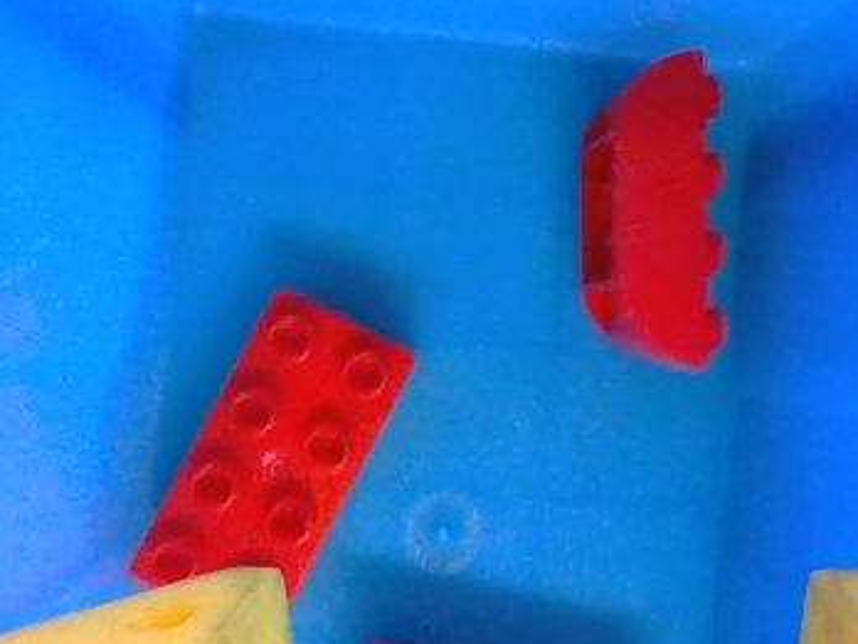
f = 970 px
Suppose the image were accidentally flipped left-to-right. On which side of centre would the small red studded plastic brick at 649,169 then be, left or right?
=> left
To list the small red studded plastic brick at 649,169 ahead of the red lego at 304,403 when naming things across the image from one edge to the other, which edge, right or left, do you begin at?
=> right
